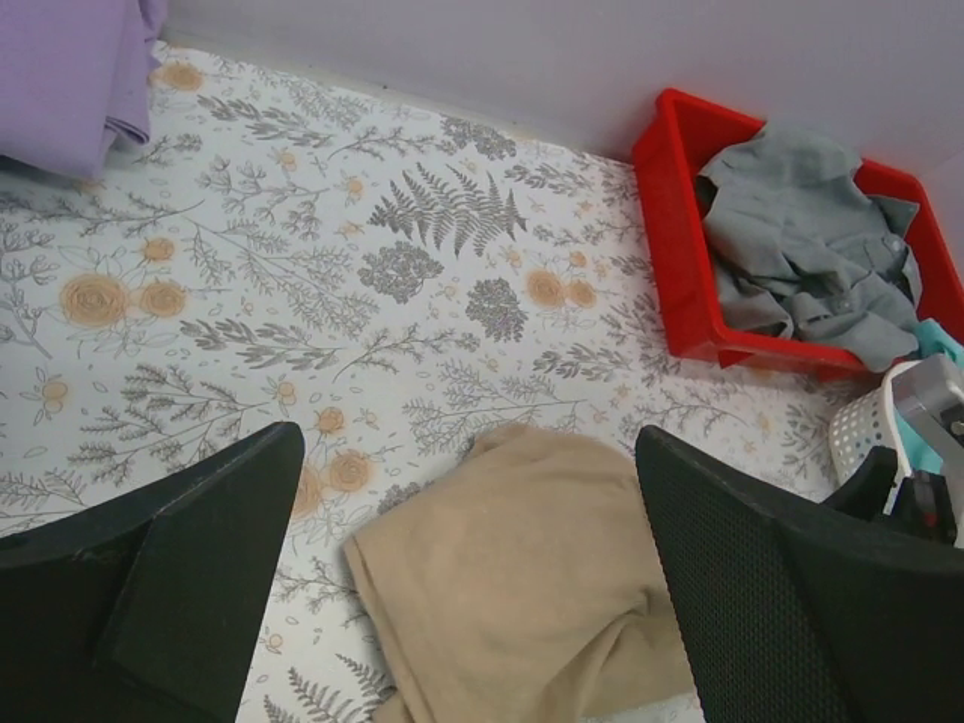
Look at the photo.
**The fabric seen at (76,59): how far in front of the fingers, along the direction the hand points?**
30.1 centimetres

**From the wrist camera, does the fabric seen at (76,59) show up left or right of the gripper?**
Left

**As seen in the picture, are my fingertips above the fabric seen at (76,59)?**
No

